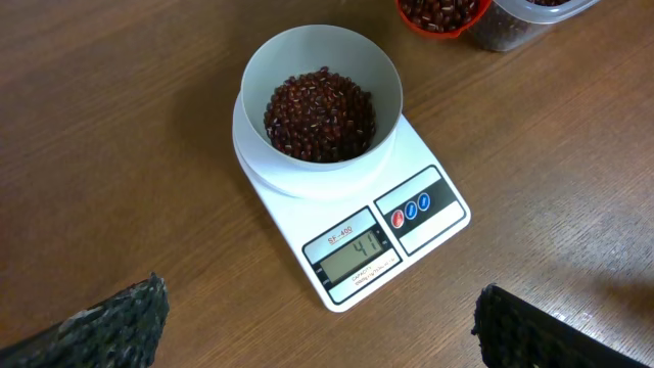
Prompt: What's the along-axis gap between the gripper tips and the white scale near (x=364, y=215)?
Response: 17.3cm

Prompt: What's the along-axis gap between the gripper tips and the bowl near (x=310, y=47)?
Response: 22.7cm

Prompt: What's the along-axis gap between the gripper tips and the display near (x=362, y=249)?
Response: 15.5cm

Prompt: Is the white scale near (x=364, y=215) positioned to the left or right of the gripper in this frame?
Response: right

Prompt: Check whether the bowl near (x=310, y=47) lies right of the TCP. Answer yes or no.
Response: no

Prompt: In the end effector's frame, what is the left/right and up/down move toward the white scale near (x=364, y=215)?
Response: 3.2cm to the right, 7.6cm down

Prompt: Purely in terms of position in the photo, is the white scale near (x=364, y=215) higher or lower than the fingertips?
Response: higher

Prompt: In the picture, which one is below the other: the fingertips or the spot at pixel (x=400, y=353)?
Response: the spot at pixel (x=400, y=353)

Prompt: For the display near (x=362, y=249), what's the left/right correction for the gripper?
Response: 3.0cm to the right

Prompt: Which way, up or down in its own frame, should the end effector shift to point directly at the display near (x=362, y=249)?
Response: down

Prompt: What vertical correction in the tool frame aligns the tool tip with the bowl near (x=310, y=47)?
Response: 5.3cm up

